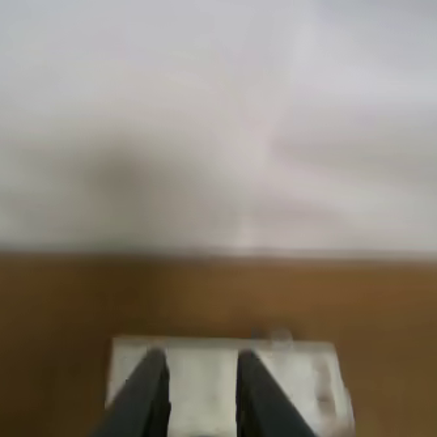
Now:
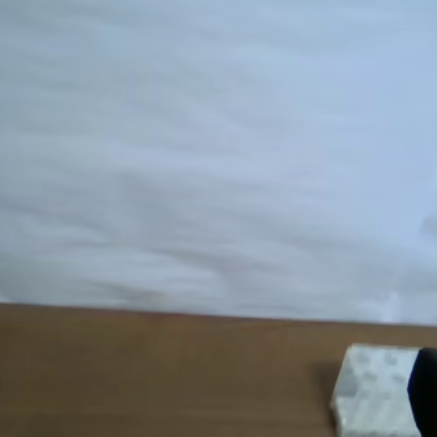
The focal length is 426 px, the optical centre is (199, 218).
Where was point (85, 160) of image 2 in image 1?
out of view
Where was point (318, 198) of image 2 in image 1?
[99, 106]
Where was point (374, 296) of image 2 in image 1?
[219, 225]
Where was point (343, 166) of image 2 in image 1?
[125, 56]
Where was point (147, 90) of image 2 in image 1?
out of view
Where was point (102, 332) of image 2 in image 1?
out of view
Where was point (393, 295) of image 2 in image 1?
[243, 223]
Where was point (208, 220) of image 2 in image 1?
out of view
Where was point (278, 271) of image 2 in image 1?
[76, 201]
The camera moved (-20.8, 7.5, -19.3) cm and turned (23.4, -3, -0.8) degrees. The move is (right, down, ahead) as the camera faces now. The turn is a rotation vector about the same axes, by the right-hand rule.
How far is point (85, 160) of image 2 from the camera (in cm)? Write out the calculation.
In image 1: out of view, so can't triangulate
Depth by eye ≈ 51.3 cm
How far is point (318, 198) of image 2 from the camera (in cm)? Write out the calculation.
In image 1: (99, 106)
Lens distortion: small
With the camera's turn undone = (99, 106) rotated by (-23.4, 3, 0.8) degrees = (125, 282)
Parallax in x = 125 − 318 = -193 px
Pixels from centre = 125 − 199 = -74 px
Depth = (focal length × move right − pixels from centre × move ahead) / parallax = (426 × (-20.8) − (-74) × (-19.3)) / (-193) = (-8860.8 − 1428.2) / (-193) = -10289 / (-193) = 53.3 cm
